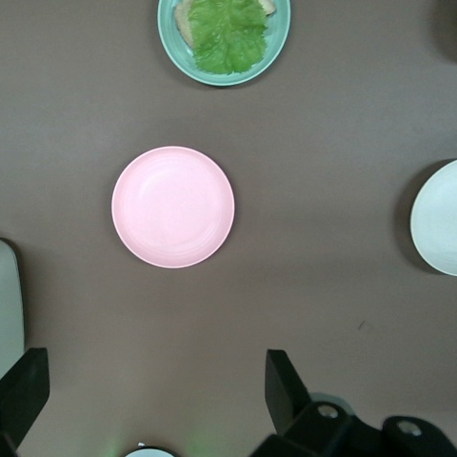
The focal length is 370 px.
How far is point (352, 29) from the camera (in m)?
0.56
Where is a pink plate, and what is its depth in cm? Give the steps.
Position in the image: (173, 199)
Opposite edges: (112, 207), (233, 207)
Size in pixels = 233 - 112 = 121 px
Physical size ≈ 19.6 cm
Distance = focal length × physical size / size in pixels = 370 × 19.6 / 121 = 59.9 cm
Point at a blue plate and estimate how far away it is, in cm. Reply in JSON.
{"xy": [180, 52], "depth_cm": 56.0}
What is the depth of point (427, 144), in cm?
58.4
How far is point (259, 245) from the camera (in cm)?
62.1
